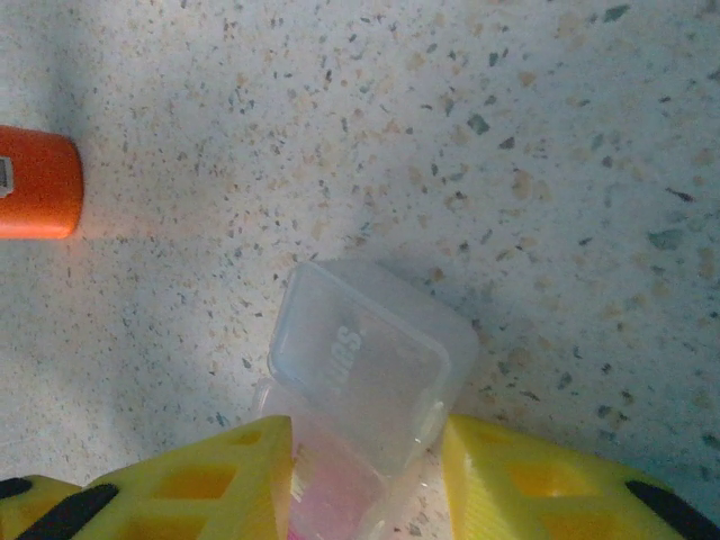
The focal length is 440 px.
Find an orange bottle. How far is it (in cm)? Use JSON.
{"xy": [41, 171], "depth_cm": 19.4}
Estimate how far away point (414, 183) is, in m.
0.099
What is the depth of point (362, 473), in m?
0.085
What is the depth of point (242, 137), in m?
0.135
